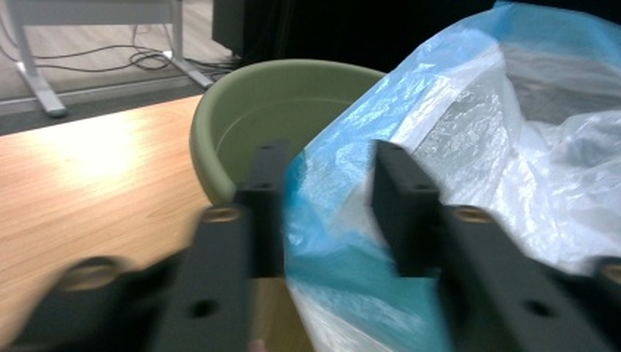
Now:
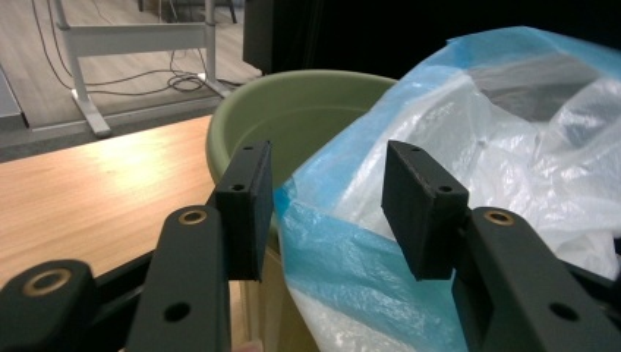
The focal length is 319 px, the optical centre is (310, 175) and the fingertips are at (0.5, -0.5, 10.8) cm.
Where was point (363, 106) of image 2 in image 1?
[350, 99]
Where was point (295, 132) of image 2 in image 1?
[280, 124]
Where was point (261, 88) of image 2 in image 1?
[247, 78]
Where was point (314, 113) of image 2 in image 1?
[299, 105]
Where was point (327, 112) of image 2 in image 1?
[313, 104]
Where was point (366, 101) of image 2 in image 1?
[353, 95]
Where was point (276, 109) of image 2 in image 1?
[261, 100]
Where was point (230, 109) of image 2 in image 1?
[216, 99]
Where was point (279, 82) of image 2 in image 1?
[264, 72]
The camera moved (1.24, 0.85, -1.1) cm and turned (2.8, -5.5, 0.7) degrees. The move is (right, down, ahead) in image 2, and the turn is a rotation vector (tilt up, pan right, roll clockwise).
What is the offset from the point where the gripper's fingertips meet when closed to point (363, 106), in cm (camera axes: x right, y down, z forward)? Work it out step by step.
Match in image 1: (350, 99)
Lens distortion: small
Corrected for the turn = (350, 99) rotated by (-2.8, 5.5, -0.7) degrees = (380, 114)
Parallax in x = 380 - 363 = 17 px
Pixels from centre = 380 - 310 = 70 px
Depth = (focal length * move right - pixels from centre * move ahead) / parallax = (319 * 1.24 - 70 * (-1.1)) / 17 = (395.56 - (-77)) / 17 = 472.56 / 17 = 27.8 cm
Right of the camera = (x - centre x) * depth / focal length = (363 - 310) * 27.8 / 319 = 4.6 cm
Down from the camera = (y - centre y) * depth / focal length = (106 - 175) * 27.8 / 319 = -6.0 cm
From the fingertips = (right, down, depth) - fingertips = (4.6, -6.0, 27.8) - (0.5, -0.5, 10.8) = (4.1, -5.5, 17.0) cm
If I closed now, would that point be between the fingertips? no
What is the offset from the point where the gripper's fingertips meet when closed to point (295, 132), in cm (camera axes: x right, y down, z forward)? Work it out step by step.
Match in image 1: (280, 124)
Lens distortion: small
Corrected for the turn = (280, 124) rotated by (-2.8, 5.5, -0.7) degrees = (310, 140)
Parallax in x = 310 - 295 = 15 px
Pixels from centre = 310 - 310 = 0 px
Depth = (focal length * move right - pixels from centre * move ahead) / parallax = (319 * 1.24 - 0 * (-1.1)) / 15 = (395.56 - 0) / 15 = 395.56 / 15 = 26.4 cm
Right of the camera = (x - centre x) * depth / focal length = (295 - 310) * 26.4 / 319 = -1.2 cm
Down from the camera = (y - centre y) * depth / focal length = (132 - 175) * 26.4 / 319 = -3.6 cm
From the fingertips = (right, down, depth) - fingertips = (-1.2, -3.6, 26.4) - (0.5, -0.5, 10.8) = (-1.7, -3.1, 15.6) cm
If I closed now, would that point be between the fingertips? no
